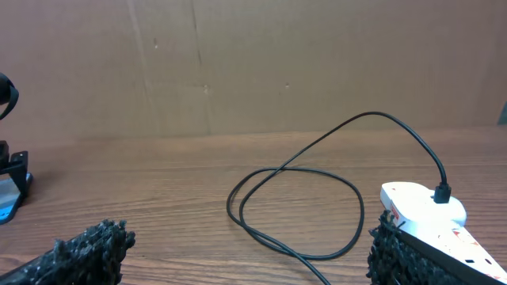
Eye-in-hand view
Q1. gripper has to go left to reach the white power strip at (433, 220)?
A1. no

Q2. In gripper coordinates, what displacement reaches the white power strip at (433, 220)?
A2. right: 0.192 m, then down: 0.116 m, then forward: 0.139 m

